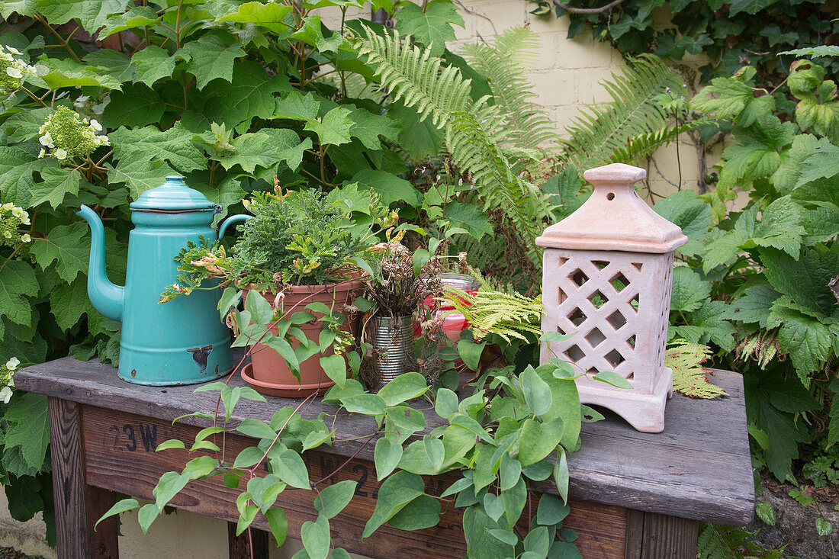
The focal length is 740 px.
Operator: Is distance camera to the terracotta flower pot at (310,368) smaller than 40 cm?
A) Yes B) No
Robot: B
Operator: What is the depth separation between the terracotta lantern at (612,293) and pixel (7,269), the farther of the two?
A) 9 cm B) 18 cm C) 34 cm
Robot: C
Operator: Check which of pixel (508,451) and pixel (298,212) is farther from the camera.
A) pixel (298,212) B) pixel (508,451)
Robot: A
